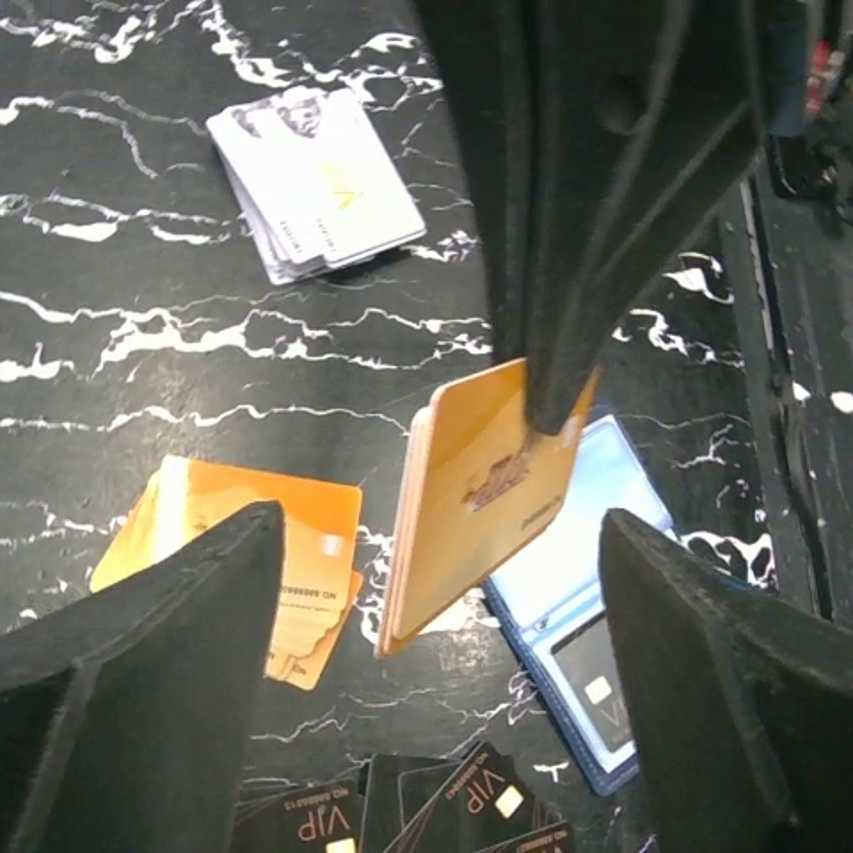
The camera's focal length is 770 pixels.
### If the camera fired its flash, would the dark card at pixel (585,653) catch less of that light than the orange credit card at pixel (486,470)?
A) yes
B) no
A) yes

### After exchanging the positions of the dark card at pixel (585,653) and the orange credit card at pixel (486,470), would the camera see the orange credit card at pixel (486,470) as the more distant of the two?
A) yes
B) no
A) yes

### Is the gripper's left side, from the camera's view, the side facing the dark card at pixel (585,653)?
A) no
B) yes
A) no

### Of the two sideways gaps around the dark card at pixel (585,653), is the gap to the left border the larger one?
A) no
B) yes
B) yes

